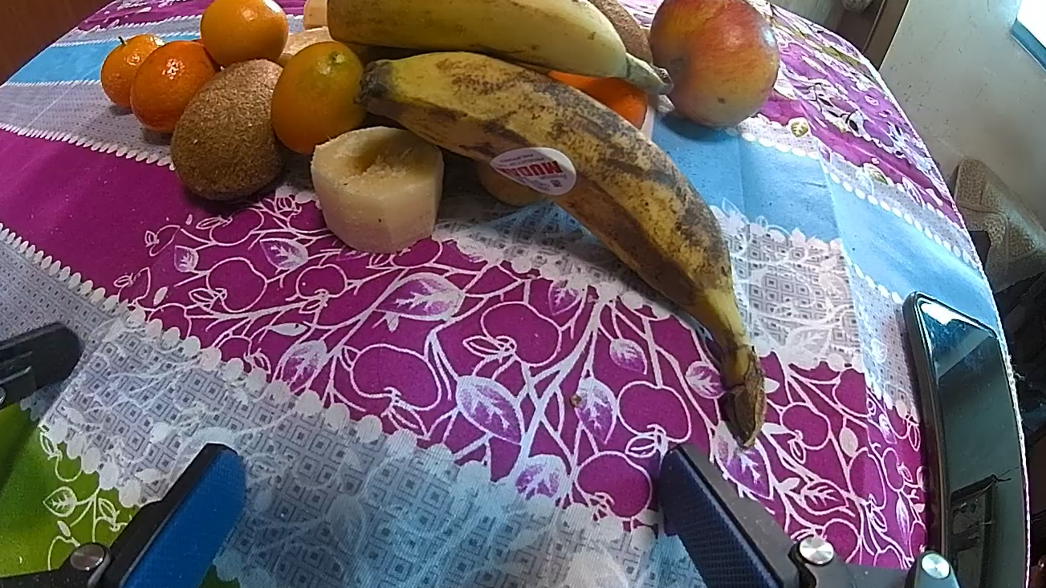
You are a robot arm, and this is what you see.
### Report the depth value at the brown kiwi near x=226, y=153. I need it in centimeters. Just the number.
14.6

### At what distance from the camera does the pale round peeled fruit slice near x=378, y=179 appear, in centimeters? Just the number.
13.5

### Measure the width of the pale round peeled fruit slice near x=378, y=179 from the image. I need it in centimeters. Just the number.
3.7

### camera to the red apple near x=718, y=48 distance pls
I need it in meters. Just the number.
0.158

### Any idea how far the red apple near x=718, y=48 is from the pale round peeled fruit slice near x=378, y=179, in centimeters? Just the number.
14.7

